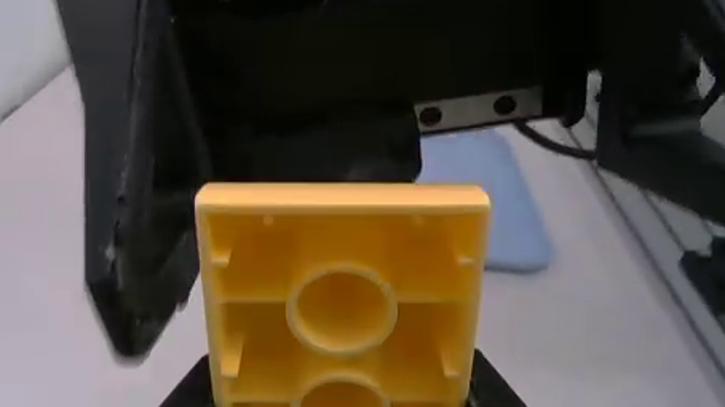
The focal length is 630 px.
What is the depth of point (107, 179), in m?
0.087
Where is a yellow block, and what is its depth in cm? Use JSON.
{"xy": [345, 288], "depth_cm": 8.0}
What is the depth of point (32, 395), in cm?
38.9
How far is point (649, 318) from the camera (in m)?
0.522
